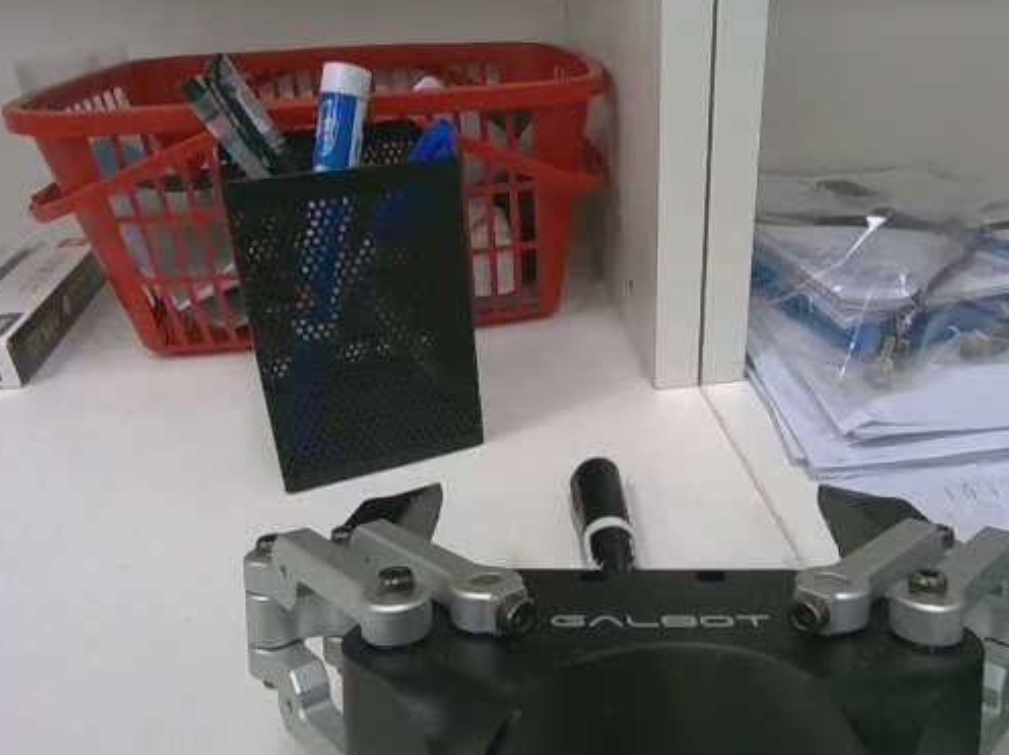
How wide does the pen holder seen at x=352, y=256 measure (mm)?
68 mm
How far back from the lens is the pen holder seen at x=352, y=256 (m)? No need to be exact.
0.25 m
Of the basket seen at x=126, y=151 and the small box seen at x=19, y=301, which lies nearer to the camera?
the basket
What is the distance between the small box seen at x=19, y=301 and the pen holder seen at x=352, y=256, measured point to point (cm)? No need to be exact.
23 cm
